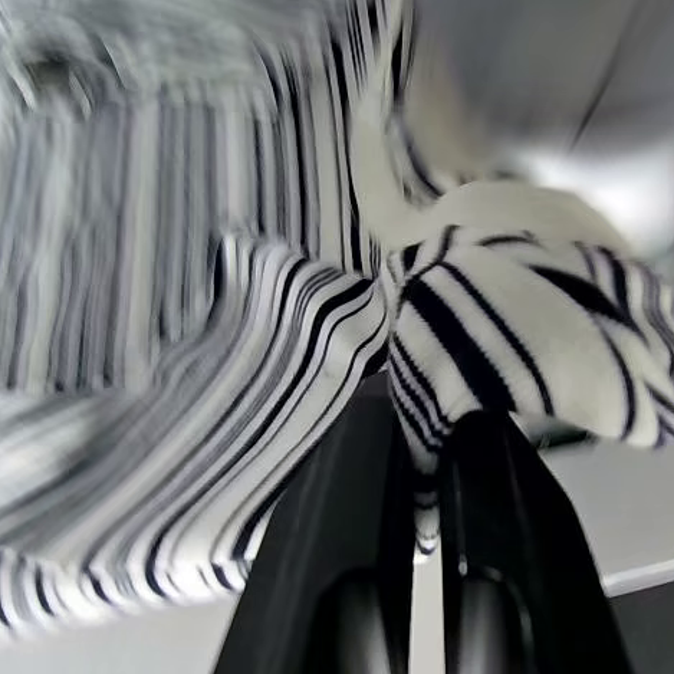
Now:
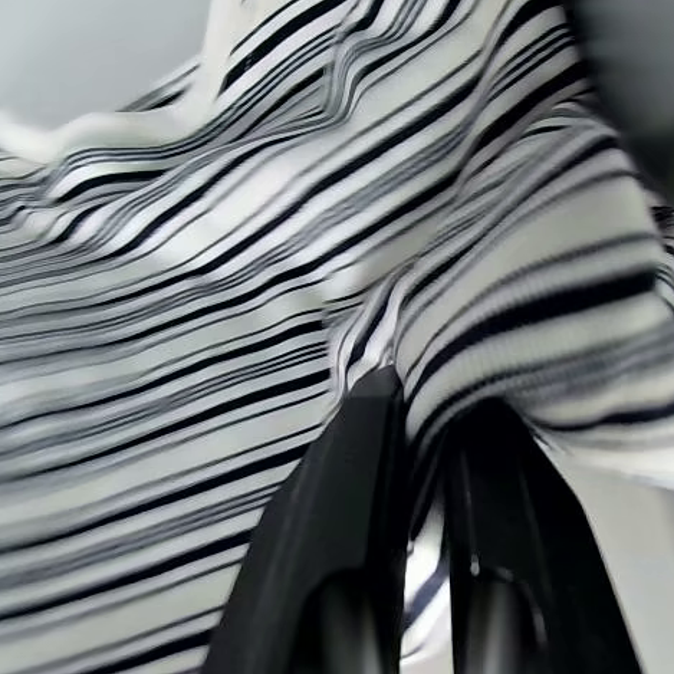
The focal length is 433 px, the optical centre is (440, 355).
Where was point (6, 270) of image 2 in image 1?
out of view
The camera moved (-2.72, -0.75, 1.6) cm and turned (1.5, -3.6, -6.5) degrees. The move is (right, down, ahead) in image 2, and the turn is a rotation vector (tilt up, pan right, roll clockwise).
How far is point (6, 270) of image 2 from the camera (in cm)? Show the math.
Match in image 1: out of view, so can't triangulate
Depth by eye: about 15.6 cm
